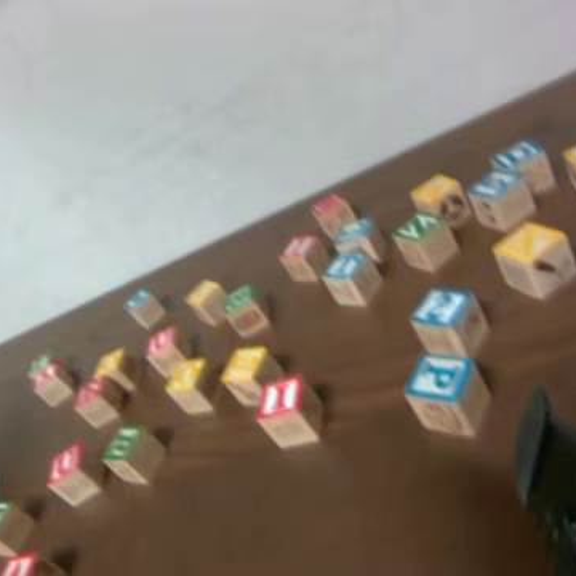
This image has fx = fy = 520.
The yellow block located at 533,239: left or right of the hand?
It's right for the yellow block located at 533,239.

